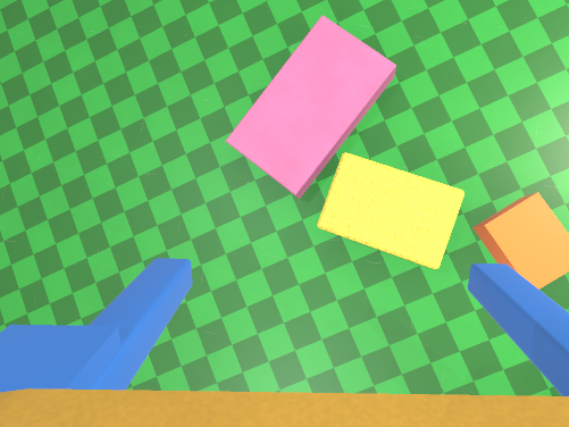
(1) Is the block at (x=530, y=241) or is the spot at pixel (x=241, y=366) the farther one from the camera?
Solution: spot at pixel (x=241, y=366)
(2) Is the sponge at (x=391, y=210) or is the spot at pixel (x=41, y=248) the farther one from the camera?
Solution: spot at pixel (x=41, y=248)
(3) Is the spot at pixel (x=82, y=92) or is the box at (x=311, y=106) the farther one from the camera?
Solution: spot at pixel (x=82, y=92)
